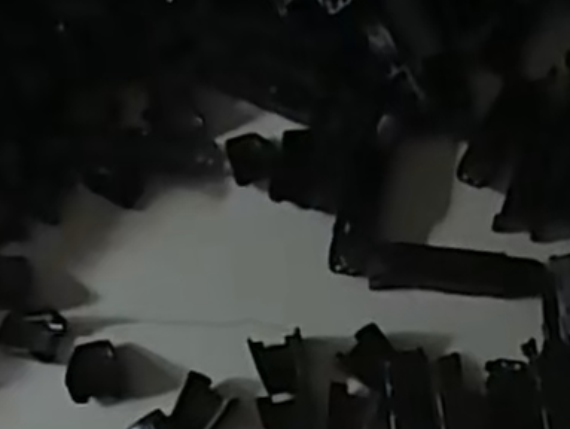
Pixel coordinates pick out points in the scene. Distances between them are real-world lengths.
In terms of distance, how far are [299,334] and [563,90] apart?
0.15 m

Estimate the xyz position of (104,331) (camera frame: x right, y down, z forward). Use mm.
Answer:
(-66, 43, 389)

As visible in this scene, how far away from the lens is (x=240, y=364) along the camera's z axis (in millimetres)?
377

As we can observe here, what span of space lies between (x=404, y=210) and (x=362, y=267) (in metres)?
0.03

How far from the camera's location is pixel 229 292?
39.7 centimetres

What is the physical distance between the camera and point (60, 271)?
1.329 ft

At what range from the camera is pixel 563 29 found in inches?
17.47

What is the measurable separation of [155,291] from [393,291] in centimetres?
9.0

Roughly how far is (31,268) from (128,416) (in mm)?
73

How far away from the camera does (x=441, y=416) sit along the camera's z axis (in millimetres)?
351

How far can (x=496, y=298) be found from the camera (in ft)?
1.26

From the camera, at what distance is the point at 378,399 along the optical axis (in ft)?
1.19

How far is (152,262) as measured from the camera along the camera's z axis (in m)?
0.41

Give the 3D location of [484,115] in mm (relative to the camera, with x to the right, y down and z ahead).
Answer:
(81, -40, 428)

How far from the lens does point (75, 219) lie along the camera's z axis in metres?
0.42

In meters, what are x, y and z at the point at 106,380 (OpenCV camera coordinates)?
(-0.064, 0.060, 0.379)

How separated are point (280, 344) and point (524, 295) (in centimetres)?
9.2

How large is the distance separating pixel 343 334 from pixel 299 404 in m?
0.03
